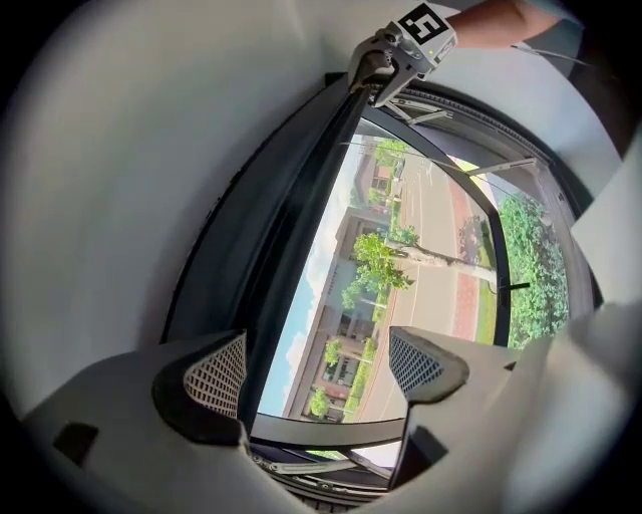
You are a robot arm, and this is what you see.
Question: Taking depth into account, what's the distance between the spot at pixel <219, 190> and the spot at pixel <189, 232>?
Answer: Approximately 7.7 centimetres

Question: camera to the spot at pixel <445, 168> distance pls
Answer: Approximately 42.2 centimetres

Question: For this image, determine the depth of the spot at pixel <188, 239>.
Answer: Approximately 16.2 centimetres

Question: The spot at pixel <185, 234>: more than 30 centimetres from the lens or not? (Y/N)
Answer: N

